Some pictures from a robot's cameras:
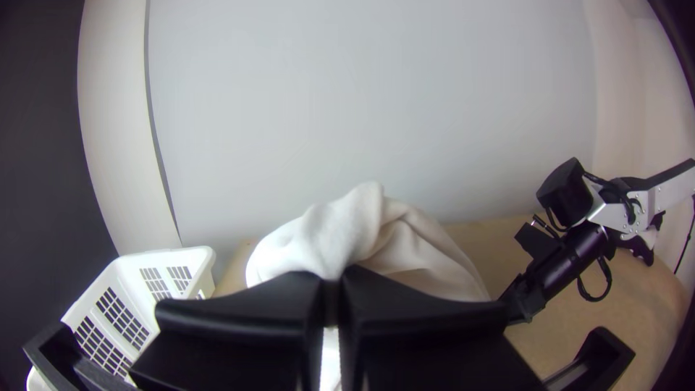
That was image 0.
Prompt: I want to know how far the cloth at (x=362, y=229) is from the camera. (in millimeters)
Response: 99 mm

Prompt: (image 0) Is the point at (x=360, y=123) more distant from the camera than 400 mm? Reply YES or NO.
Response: YES

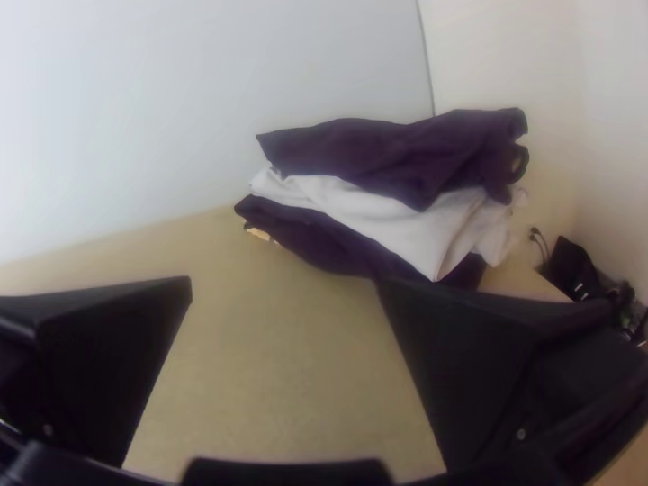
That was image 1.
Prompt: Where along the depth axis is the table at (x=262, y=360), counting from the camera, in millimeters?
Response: 237 mm

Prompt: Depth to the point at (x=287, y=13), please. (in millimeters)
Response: 545 mm

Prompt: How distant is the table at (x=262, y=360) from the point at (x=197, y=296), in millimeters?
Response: 127 mm

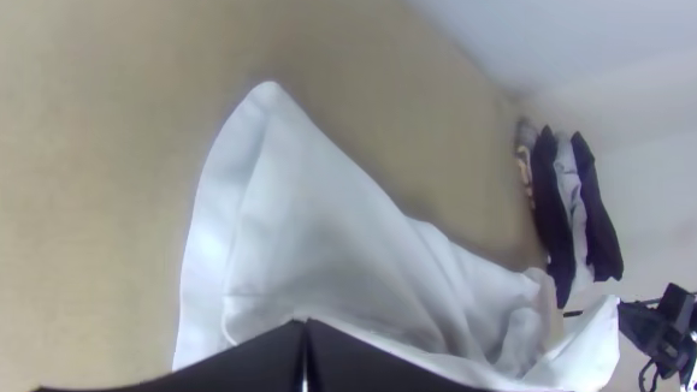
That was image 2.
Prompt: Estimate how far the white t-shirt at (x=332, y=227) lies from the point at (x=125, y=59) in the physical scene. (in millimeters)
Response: 138 mm

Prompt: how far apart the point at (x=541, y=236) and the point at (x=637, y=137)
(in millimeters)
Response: 1297 mm

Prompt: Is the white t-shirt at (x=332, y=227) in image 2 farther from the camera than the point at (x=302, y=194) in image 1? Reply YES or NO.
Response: NO

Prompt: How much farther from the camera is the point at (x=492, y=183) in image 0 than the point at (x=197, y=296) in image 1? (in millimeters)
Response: 380 mm

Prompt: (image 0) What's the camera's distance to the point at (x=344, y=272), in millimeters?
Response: 85 mm

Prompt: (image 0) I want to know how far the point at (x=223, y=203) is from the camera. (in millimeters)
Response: 807 mm

